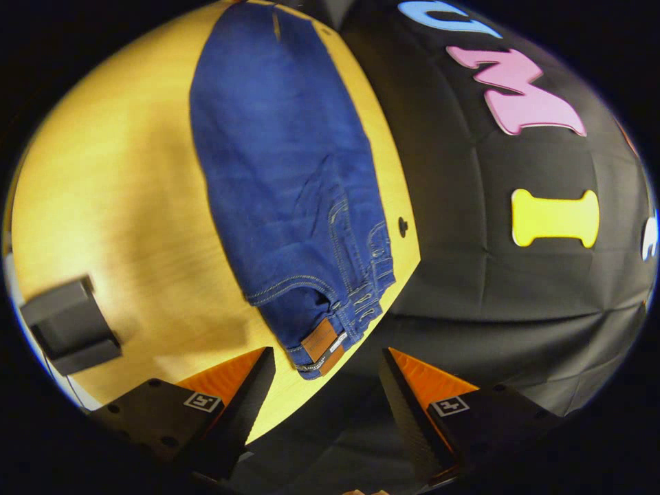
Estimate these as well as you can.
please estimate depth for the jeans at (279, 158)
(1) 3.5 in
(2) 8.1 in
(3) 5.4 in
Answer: 2
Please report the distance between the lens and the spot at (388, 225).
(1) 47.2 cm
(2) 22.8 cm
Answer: 1
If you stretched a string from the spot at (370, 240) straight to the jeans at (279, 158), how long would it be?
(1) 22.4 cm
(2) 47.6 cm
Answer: 1
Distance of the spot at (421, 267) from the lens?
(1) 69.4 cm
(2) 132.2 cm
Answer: 1
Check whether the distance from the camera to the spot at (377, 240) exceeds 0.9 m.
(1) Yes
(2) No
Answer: 2
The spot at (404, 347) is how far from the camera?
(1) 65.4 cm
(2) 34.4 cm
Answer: 1
